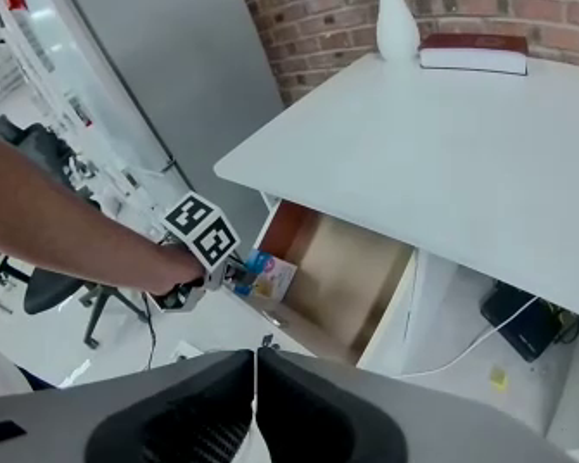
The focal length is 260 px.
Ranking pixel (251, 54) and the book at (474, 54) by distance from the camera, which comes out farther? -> That would be pixel (251, 54).
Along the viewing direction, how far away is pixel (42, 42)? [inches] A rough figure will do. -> 22 inches from the camera.
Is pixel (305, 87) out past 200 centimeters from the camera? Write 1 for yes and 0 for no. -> 0
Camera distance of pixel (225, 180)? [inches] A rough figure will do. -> Close to 36 inches.
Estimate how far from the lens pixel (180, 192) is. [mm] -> It's roughly 791 millimeters from the lens.
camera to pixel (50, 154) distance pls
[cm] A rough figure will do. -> Pixel (50, 154) sits about 98 centimeters away.
